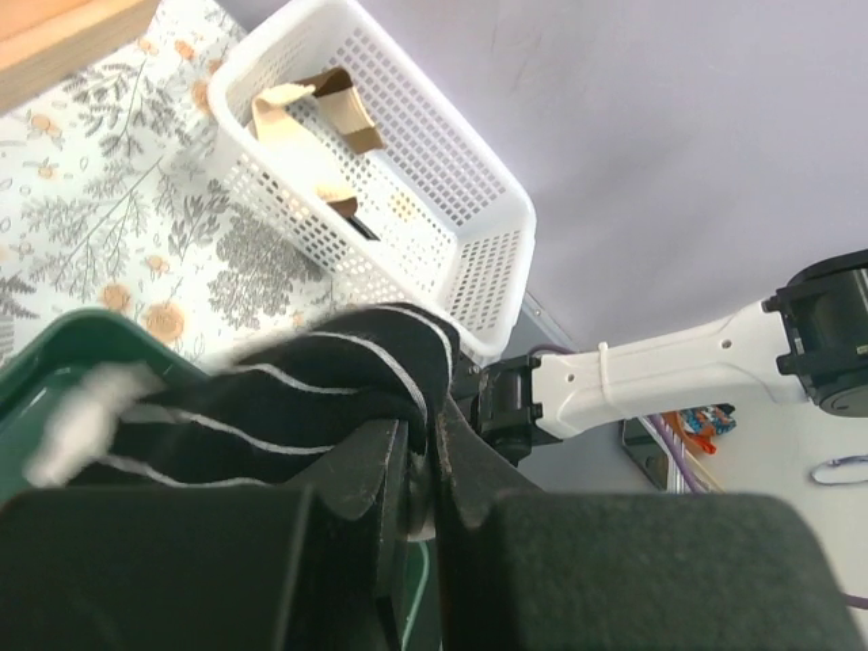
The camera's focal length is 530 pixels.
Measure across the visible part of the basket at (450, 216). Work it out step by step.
Actual span ~ 35.3 cm
Edges: (243, 42), (511, 328)
Span in pixels = sqrt((511 - 243)**2 + (328 - 42)**2) = 392 px
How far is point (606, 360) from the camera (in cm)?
43.2
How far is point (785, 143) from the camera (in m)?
0.53
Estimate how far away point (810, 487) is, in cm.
205.5
